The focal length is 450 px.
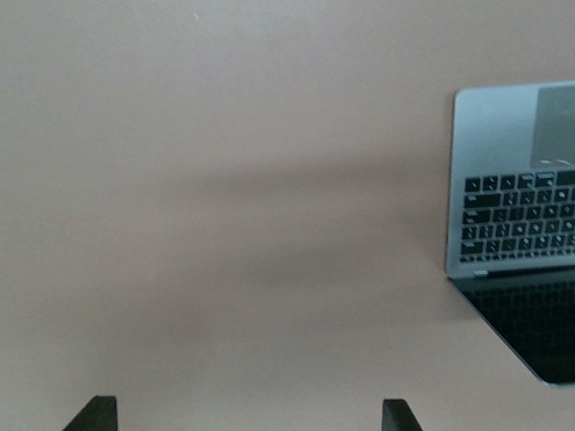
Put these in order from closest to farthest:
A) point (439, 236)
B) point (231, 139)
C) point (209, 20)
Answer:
point (209, 20) < point (231, 139) < point (439, 236)

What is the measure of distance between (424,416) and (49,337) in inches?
19.25

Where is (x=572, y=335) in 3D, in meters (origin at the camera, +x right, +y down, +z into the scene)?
(0.257, 0.108, 0.403)

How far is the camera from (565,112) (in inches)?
18.52

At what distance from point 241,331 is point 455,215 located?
0.925 ft

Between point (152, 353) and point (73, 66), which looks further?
point (152, 353)

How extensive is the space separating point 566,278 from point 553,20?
27.4 cm

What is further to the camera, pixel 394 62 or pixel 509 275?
pixel 509 275

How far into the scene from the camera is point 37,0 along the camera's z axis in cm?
42.2

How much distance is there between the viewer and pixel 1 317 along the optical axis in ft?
1.70

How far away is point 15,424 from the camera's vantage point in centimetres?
56.5

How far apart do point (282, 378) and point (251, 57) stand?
37.8cm

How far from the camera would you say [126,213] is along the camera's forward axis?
48.7 centimetres

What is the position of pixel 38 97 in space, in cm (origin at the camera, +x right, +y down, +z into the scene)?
(-24.8, -11.8, 44.7)

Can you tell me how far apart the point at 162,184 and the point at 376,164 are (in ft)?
0.75

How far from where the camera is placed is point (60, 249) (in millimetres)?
496

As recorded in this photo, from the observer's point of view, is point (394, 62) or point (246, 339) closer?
point (394, 62)

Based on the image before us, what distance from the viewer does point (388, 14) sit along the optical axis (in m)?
0.44

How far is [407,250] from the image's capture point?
0.51 metres

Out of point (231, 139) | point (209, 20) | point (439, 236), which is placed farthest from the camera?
point (439, 236)

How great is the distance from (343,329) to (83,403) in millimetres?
347

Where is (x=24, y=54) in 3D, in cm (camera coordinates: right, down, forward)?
(-25.4, -15.6, 43.5)

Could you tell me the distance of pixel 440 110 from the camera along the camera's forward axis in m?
0.47
